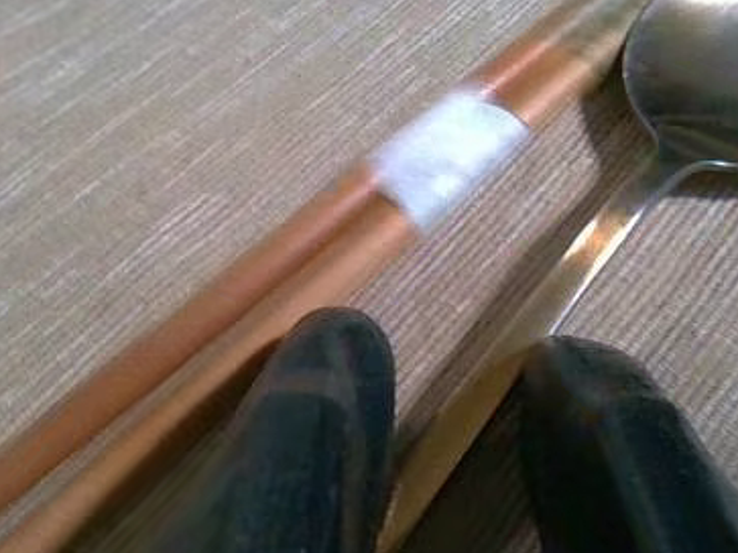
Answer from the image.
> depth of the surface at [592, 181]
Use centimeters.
roughly 12.1 cm
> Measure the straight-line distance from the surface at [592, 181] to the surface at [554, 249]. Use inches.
roughly 0.5 in
